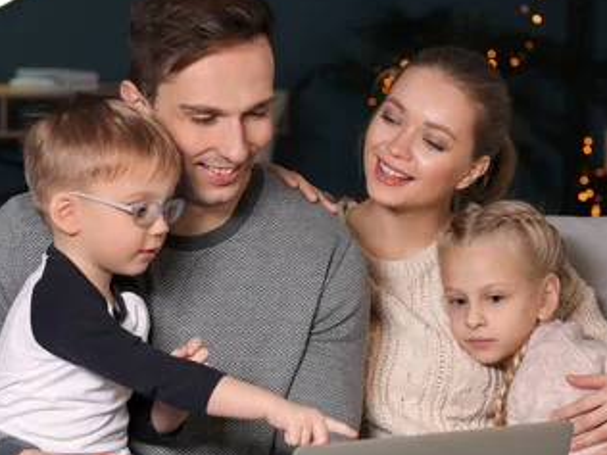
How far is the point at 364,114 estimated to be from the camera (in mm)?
6005

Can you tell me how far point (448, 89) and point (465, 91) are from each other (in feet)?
0.08

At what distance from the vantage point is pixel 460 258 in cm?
214

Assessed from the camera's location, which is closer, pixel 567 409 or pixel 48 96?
pixel 567 409

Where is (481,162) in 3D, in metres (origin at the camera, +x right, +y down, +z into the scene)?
(0.25, -0.09, 2.25)

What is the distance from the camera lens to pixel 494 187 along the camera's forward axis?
232cm

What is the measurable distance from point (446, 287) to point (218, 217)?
357mm

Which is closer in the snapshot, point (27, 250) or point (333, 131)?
point (27, 250)

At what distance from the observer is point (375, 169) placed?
2.18m

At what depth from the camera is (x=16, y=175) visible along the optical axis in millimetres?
5736

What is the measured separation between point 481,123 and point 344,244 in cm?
31

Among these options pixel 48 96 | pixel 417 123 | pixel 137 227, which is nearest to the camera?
pixel 137 227

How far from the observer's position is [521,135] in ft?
18.9

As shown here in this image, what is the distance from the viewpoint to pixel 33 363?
1.77 metres

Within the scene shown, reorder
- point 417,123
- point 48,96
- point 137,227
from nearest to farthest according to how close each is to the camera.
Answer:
point 137,227, point 417,123, point 48,96

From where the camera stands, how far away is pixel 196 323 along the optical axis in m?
1.97

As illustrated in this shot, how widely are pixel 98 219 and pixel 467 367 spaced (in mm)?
646

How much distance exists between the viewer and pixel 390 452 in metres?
1.52

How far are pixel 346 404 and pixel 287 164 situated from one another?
4.02 metres

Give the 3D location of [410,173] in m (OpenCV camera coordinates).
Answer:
(0.15, -0.07, 2.15)

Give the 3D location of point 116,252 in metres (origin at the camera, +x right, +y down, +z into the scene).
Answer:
(-0.21, 0.03, 1.76)

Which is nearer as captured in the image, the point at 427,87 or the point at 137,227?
the point at 137,227

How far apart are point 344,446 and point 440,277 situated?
73 centimetres
